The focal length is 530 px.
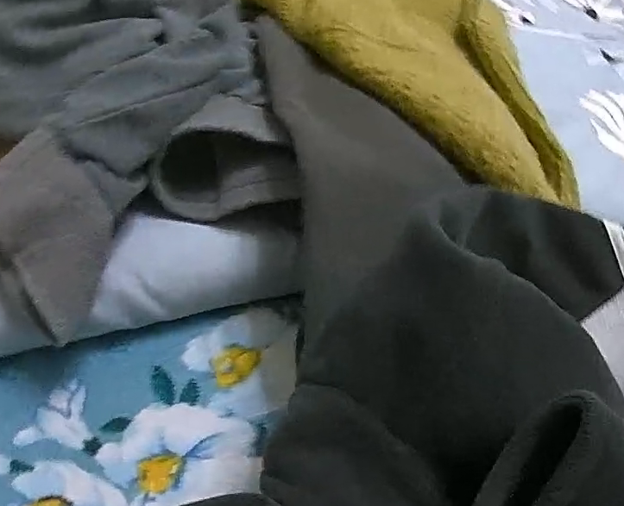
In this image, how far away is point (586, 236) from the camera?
0.24 meters

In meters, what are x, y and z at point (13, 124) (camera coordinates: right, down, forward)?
(-0.170, -0.083, 0.265)

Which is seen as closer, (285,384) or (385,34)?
(285,384)

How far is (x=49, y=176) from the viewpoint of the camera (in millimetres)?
237

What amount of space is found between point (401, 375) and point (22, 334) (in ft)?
0.65

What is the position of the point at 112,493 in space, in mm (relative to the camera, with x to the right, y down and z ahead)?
(-105, 115, 236)

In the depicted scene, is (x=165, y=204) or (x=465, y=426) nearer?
(x=465, y=426)

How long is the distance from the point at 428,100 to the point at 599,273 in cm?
14.5

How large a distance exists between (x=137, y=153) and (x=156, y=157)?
1.7cm

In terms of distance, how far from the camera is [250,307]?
0.32 m

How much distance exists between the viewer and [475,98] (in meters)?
0.32

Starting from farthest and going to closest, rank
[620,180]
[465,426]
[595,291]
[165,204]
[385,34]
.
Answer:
[620,180] → [385,34] → [165,204] → [595,291] → [465,426]

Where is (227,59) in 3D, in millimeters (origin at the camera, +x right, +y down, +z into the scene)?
(-50, -115, 294)

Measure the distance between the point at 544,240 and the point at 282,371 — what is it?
160mm

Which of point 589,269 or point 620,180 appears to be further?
point 620,180

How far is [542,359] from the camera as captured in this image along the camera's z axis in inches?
7.55

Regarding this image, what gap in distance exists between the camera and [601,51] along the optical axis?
26.82 inches

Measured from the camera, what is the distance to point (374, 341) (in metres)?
0.22

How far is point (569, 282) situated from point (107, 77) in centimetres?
26.1

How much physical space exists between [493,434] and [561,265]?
0.317 ft

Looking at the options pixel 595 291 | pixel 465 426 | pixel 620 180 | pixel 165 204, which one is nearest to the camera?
pixel 465 426

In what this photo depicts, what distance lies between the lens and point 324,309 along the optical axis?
239 mm

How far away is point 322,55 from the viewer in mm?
360
